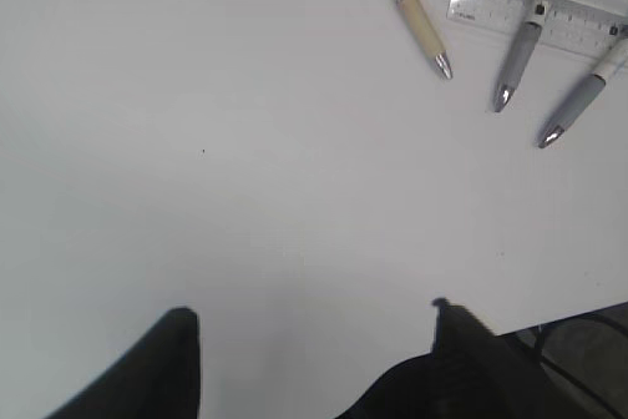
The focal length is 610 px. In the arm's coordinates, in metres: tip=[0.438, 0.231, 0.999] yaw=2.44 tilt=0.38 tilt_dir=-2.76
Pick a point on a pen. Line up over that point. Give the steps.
Pen: pixel (420, 31)
Going straight down, the gripper lands at: (238, 229)
Gap right in the picture: about 0.104 m
Gap up in the picture: about 0.114 m
Picture right, in the arm's axes = (cos(yaw), sin(yaw)) = (cos(2.44), sin(2.44)) = (-0.764, 0.645)
Picture up, in the arm's axes = (-sin(yaw), cos(yaw)) = (-0.645, -0.764)
Move = gap right * picture right + gap up * picture up = 0.104 * (-0.764, 0.645) + 0.114 * (-0.645, -0.764) = (-0.153, -0.020) m
New position = tip + move = (0.438, 0.231) + (-0.153, -0.020) = (0.285, 0.211) m
Distance to move = sqrt((-0.153)^2 + (-0.020)^2) = 0.154 m
Already lined up (within 0.02 m)? 0.154 >= 0.02, so no
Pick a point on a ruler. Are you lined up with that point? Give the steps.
Ruler: pixel (486, 3)
Going straight down, the gripper lands at: (238, 229)
Gap right in the picture: about 0.147 m
Gap up in the picture: about 0.134 m
Picture right, in the arm's axes = (cos(yaw), sin(yaw)) = (cos(2.44), sin(2.44)) = (-0.764, 0.645)
Picture up, in the arm's axes = (-sin(yaw), cos(yaw)) = (-0.645, -0.764)
Move = gap right * picture right + gap up * picture up = 0.147 * (-0.764, 0.645) + 0.134 * (-0.645, -0.764) = (-0.199, -0.008) m
New position = tip + move = (0.438, 0.231) + (-0.199, -0.008) = (0.239, 0.223) m
Distance to move = sqrt((-0.199)^2 + (-0.008)^2) = 0.199 m
Lined up (within 0.02 m)? 0.199 >= 0.02, so no
